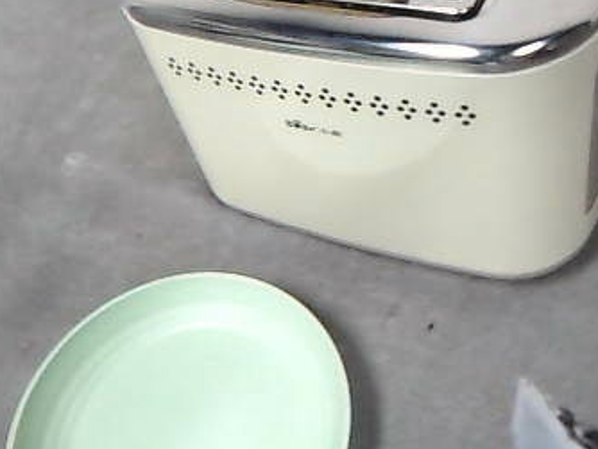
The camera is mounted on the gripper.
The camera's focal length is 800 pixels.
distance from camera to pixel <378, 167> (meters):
0.418
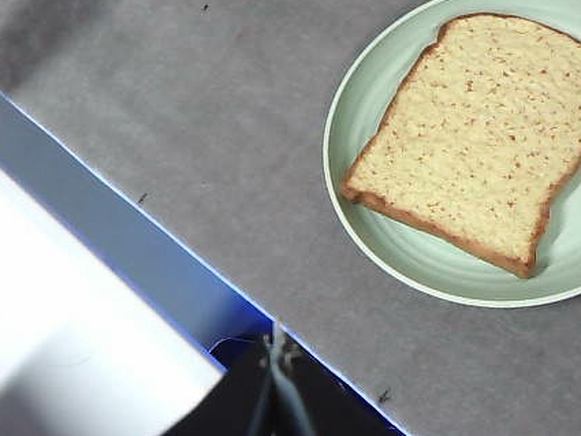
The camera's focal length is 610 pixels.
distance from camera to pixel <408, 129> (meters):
0.372
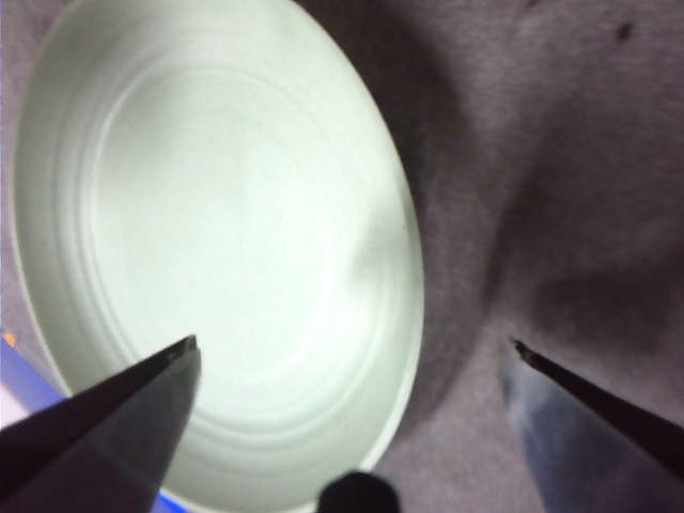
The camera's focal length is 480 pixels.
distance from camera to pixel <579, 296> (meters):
0.135
